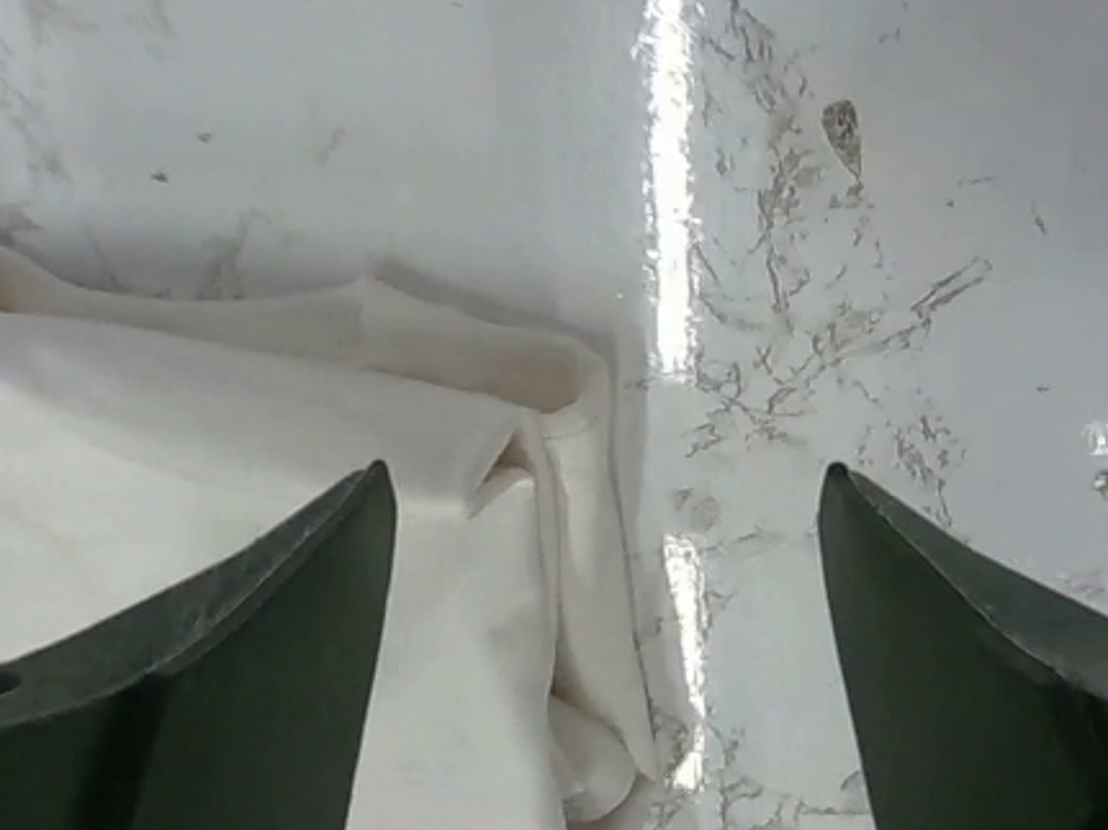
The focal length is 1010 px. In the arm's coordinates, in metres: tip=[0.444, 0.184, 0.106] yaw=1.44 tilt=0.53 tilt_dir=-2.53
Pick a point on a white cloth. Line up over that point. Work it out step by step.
White cloth: pixel (32, 456)
Where the gripper would land: (754, 275)
Offset right in the picture: about -0.195 m
Offset up in the picture: about -0.068 m
Picture right, in the arm's axes = (cos(yaw), sin(yaw)) = (cos(1.44), sin(1.44)) = (0.130, 0.991)
Picture up, in the arm's axes = (-sin(yaw), cos(yaw)) = (-0.991, 0.130)
Move = offset right * picture right + offset up * picture up = -0.195 * (0.130, 0.991) + (-0.068) * (-0.991, 0.130) = (0.042, -0.202) m
Target = tip + move = (0.444, 0.184) + (0.042, -0.202) = (0.486, -0.018) m
Distance to move = sqrt(0.042^2 + (-0.202)^2) = 0.206 m
Lined up before moving (within 0.02 m)? 0.206 >= 0.02, so no
